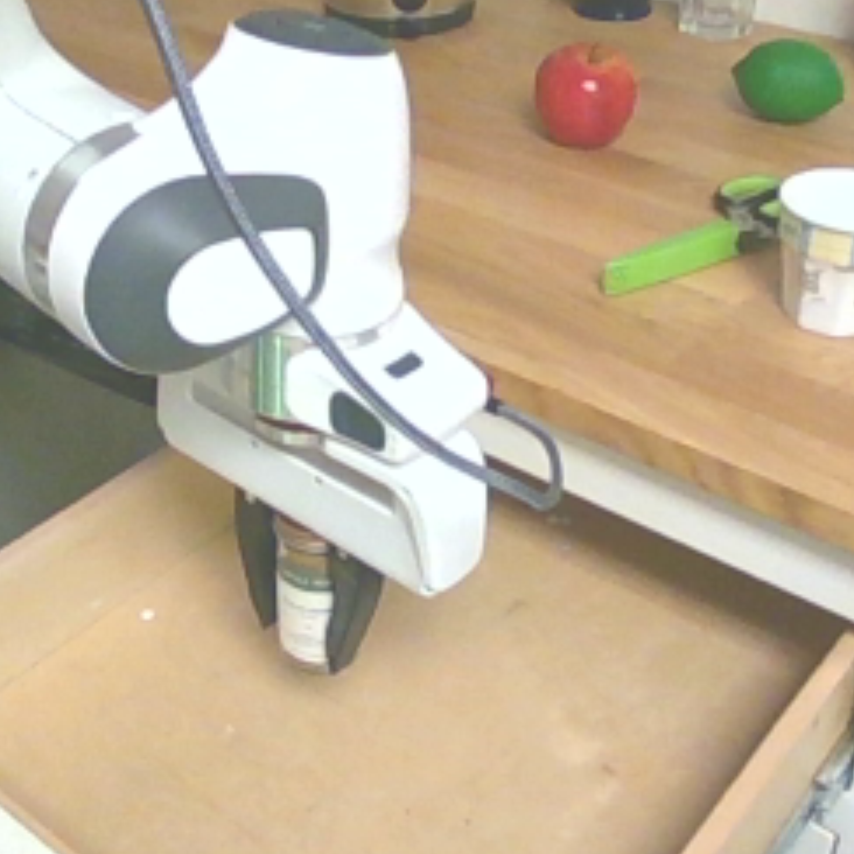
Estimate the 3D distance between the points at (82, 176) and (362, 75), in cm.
12.2
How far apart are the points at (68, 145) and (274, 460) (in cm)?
20.7
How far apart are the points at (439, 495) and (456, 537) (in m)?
0.027
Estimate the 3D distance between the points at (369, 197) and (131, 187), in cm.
11.0
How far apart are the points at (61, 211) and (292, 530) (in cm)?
26.8
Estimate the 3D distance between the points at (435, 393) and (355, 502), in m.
0.076
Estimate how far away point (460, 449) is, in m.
0.624
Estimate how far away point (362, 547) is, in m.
0.660
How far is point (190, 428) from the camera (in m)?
0.721
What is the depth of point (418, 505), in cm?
61.1
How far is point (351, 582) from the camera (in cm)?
68.8
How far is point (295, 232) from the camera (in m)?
0.541
